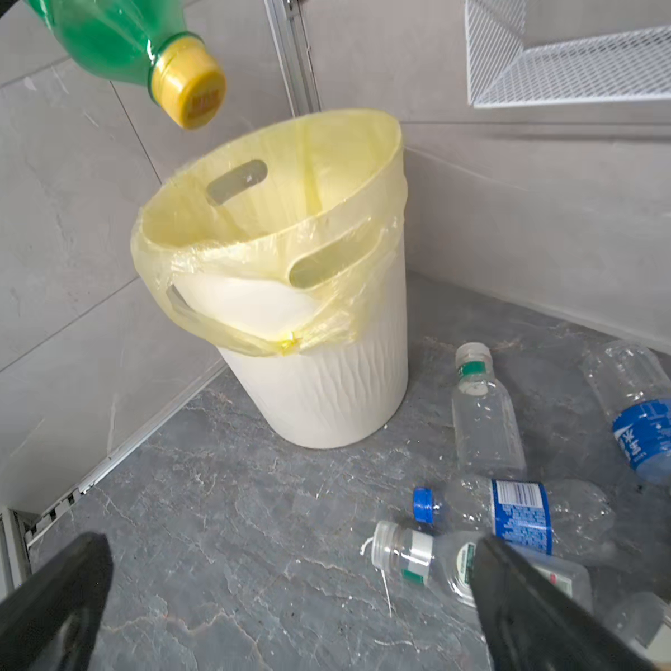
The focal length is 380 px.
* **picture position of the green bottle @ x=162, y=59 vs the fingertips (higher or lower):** higher
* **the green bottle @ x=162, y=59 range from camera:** 0.157 m
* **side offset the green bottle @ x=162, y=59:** left by 0.051 m
